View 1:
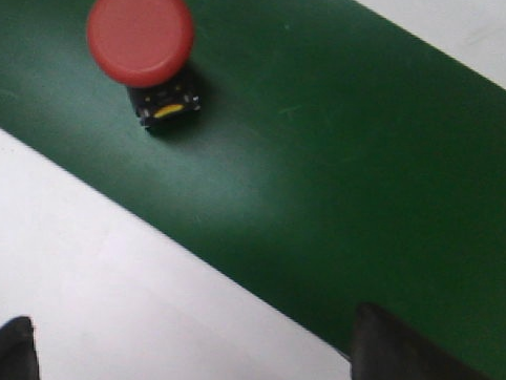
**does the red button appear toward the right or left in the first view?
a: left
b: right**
a: left

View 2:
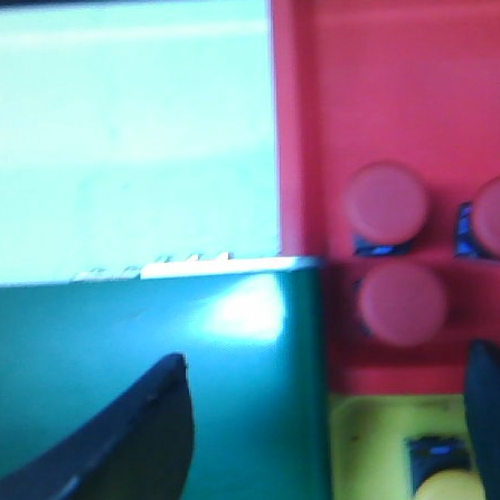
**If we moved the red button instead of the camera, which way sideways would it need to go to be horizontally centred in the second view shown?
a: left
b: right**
a: left

